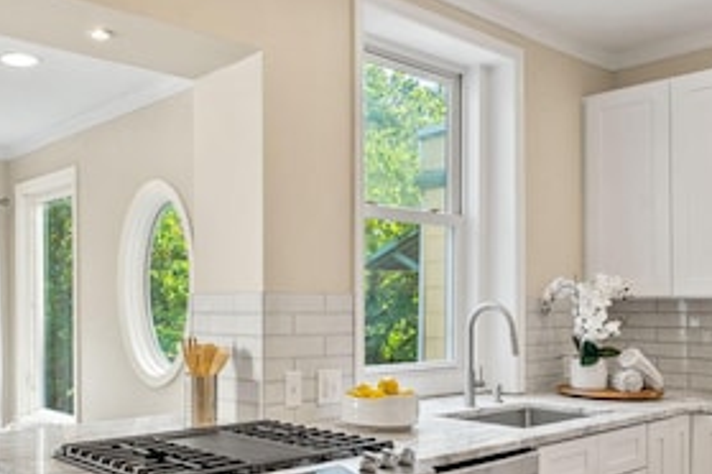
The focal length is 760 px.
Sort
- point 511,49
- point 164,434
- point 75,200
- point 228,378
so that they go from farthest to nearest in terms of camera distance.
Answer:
point 75,200 → point 511,49 → point 228,378 → point 164,434

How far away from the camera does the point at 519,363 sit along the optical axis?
3.66 metres

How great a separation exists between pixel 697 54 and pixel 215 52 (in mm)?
2603

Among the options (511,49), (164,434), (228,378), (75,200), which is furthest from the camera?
(75,200)

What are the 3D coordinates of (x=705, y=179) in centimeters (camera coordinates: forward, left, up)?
(371, -153, 23)

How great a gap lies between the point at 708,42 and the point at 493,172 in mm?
1216

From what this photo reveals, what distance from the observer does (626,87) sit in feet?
13.9

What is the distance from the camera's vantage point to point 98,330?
4.31 m

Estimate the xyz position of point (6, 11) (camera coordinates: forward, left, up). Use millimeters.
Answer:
(2164, 1005, 640)

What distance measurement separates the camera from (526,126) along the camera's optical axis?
378cm

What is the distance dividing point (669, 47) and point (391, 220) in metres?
1.77

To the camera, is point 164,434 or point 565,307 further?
point 565,307

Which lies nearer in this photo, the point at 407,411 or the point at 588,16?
the point at 407,411

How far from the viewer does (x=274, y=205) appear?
8.40ft

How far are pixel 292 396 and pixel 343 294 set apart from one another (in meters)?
0.43

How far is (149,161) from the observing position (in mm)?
4045

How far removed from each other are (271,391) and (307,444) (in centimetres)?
51

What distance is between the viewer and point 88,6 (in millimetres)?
2158

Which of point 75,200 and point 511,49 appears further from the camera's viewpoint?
point 75,200

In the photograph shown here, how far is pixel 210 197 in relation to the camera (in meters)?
2.72

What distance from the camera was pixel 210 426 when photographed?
227 cm

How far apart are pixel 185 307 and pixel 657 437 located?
7.38ft

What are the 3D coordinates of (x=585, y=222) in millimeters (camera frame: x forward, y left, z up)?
(4094, -1133, 46)
